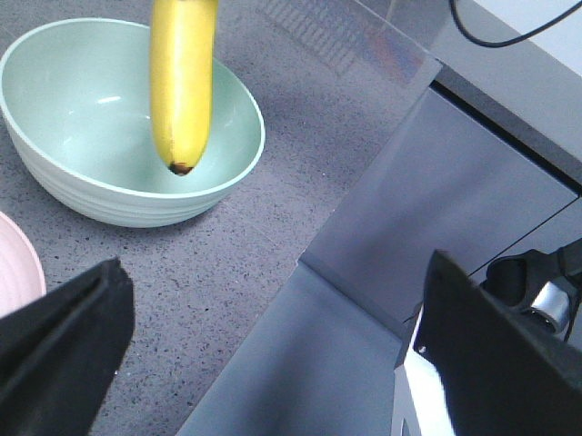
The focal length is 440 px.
Is point (547, 141) farther from the camera than point (229, 21)?
=> yes
Judging from the image, how far is point (566, 267) from point (229, 21)? Reply in plain English.
=> A straight line from point (566, 267) to point (229, 21) would be 0.541 m long.
Which is further into the scene, point (566, 267) or point (469, 252)? Reply in plain English.
=> Of the pair point (566, 267) and point (469, 252), the one farther out is point (469, 252).
Given point (548, 340) and point (29, 222), return the one farther from the camera. Reply in plain English.
=> Checking point (548, 340) against point (29, 222), the farther from the camera turns out to be point (29, 222).
Tell me the distance from the camera to point (222, 229). Reply in plain English.
=> Point (222, 229) is at a depth of 0.418 m.
